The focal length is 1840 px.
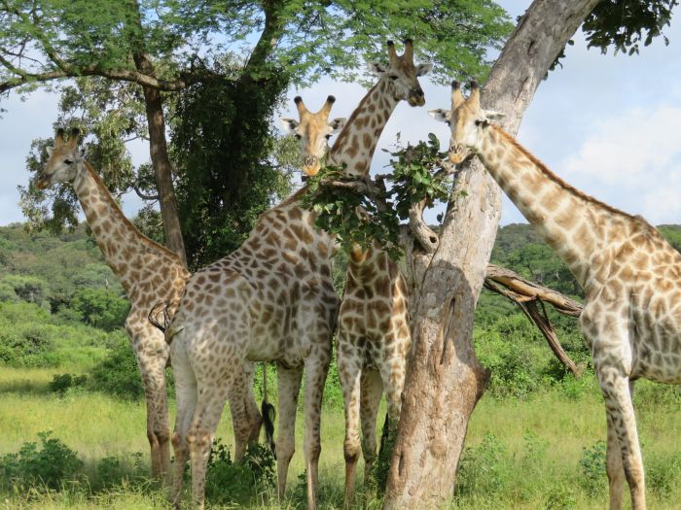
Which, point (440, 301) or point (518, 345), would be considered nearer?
point (440, 301)

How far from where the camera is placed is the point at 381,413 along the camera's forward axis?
3073cm

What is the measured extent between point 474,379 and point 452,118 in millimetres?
2116

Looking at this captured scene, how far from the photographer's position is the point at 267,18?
36.2 metres

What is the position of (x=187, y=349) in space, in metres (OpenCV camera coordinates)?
(-1.27, 0.78, 15.29)

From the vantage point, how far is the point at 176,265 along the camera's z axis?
20.5 meters

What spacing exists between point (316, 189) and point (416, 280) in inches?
52.2

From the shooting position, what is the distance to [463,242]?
49.3ft

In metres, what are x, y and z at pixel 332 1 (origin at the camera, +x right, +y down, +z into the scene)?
(-0.15, -4.65, 33.69)

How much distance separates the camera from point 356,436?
614 inches

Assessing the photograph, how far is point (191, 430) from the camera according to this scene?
49.8 feet

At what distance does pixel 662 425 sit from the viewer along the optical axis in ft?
87.2

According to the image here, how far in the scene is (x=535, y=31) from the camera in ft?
54.2

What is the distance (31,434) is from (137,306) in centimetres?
856

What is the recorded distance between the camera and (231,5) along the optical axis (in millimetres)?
35250

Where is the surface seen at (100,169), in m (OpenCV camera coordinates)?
(-5.44, -1.94, 41.72)

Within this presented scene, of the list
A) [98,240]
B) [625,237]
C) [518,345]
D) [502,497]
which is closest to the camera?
[625,237]

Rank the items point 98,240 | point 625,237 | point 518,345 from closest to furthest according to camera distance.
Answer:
1. point 625,237
2. point 98,240
3. point 518,345

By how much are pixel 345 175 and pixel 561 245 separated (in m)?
1.91

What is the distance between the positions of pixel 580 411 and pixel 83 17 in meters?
10.7

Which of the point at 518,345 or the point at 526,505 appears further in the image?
the point at 518,345

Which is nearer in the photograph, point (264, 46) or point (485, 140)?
point (485, 140)

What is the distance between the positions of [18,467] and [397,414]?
4.46 metres
